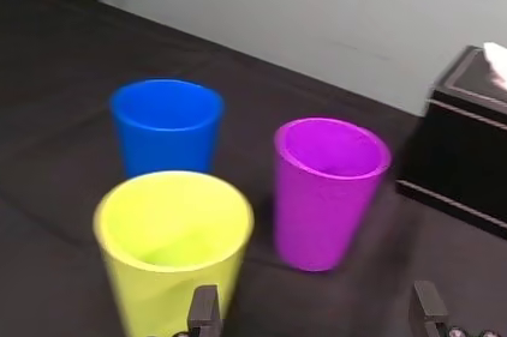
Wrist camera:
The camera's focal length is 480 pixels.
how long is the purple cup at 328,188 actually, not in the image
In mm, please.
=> 94 mm
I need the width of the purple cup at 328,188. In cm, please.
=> 5.7 cm
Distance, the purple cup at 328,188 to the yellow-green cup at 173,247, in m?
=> 0.086 m
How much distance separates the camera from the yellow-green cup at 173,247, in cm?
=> 24.4 cm
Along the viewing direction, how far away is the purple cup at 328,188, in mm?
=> 249 mm
